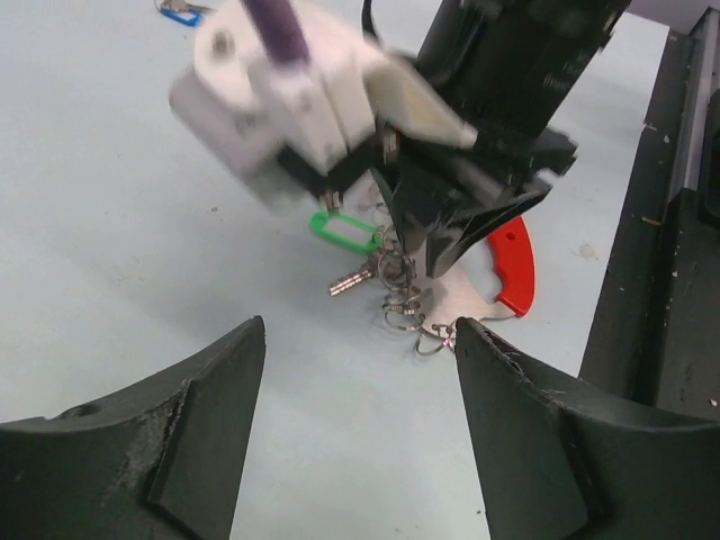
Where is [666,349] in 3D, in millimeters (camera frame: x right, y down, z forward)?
(185, 46, 266)

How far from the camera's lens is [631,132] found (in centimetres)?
39.4

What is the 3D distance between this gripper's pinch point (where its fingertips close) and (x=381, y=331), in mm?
107

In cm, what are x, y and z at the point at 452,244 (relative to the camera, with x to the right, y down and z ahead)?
(4.4, -1.4, 21.8)

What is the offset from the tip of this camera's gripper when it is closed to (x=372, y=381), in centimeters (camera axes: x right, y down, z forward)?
(0.7, 4.1, 8.7)

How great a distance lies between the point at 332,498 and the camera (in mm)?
203

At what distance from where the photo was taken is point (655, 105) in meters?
0.450

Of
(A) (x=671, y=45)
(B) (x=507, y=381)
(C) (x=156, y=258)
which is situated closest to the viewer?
(B) (x=507, y=381)

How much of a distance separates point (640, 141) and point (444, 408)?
0.346m

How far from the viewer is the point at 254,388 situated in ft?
0.432

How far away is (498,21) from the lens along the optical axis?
0.139 meters

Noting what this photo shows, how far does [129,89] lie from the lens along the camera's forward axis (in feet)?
1.156

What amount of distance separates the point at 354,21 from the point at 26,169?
13.05 inches

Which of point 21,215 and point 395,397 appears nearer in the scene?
point 395,397

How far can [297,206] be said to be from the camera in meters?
0.301

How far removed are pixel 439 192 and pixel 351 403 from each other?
128 mm

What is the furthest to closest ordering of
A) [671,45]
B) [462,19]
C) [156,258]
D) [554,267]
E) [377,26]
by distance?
[671,45]
[377,26]
[554,267]
[156,258]
[462,19]

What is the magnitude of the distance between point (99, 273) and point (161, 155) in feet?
0.342

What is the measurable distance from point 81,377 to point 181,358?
4.8 centimetres

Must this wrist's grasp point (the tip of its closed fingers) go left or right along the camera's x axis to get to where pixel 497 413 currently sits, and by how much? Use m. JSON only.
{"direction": "right", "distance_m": 0.033}

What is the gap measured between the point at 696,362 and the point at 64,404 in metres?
0.351

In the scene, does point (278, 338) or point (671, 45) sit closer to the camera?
point (278, 338)

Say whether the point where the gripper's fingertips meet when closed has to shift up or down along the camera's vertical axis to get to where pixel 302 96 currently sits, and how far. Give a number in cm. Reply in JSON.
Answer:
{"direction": "up", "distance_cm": 5.5}

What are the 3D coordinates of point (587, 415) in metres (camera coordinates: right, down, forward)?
(0.034, 0.021, 0.066)

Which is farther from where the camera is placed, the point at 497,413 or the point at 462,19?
the point at 462,19

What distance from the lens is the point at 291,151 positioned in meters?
0.109

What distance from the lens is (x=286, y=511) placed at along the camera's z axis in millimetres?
198
